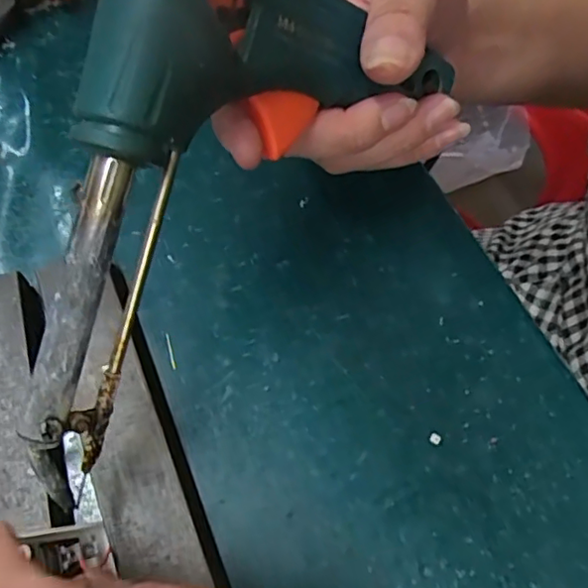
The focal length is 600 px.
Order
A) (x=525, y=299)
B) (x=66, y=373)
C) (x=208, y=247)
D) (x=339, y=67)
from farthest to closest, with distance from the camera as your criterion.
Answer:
(x=525, y=299), (x=208, y=247), (x=339, y=67), (x=66, y=373)

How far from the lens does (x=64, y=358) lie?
167 millimetres

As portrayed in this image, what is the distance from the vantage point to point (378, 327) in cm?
26.3

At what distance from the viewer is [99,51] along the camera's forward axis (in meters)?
0.157

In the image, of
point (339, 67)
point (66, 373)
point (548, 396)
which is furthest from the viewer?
point (548, 396)

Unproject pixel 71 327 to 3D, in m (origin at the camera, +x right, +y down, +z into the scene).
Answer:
(-0.062, 0.009, 0.167)

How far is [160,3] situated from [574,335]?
255 millimetres

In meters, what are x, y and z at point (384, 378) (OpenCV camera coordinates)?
(0.038, 0.035, 0.254)

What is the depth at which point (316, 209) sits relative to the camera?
0.939ft

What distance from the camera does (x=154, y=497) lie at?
0.218 m

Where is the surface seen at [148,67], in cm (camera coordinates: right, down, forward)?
(-3.8, -5.9, 15.3)

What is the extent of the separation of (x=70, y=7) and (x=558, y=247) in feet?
1.033

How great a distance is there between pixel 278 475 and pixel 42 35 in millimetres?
269

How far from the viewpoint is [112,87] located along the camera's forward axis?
154 millimetres

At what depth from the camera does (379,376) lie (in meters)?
0.254

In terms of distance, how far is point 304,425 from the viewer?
0.801 feet

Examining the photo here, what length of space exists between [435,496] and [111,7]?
7.95 inches

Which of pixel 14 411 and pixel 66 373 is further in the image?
pixel 14 411

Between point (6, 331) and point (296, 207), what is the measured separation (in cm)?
13.9

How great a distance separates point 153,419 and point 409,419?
10.2 cm

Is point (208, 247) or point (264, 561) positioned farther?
point (208, 247)

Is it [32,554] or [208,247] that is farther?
[208,247]

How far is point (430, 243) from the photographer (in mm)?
278
